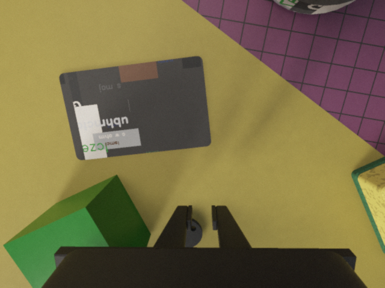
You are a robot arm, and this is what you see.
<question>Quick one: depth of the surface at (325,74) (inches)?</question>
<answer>About 5.9 in</answer>
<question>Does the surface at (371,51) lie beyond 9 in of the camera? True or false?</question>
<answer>False</answer>
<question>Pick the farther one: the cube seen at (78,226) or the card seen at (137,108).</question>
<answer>The card</answer>
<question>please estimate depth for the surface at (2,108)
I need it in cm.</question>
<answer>About 15.9 cm</answer>
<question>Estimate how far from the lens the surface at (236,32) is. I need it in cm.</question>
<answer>About 14.6 cm</answer>
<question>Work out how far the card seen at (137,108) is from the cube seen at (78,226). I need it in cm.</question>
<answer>About 7.3 cm</answer>
